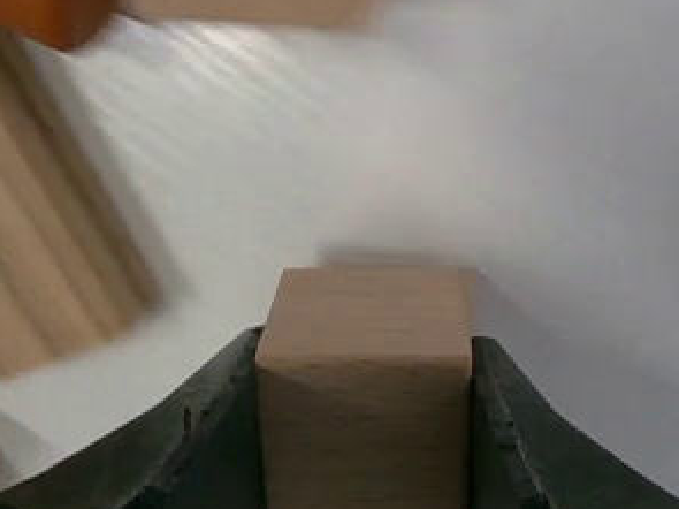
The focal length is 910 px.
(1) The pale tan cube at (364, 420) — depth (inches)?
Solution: 5 inches
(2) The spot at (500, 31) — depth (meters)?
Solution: 0.14 meters
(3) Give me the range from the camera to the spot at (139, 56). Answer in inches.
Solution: 6 inches
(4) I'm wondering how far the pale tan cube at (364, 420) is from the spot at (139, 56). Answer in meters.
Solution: 0.07 meters
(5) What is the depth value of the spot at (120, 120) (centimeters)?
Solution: 15 centimeters
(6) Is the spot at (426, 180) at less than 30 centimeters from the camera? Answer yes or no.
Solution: yes
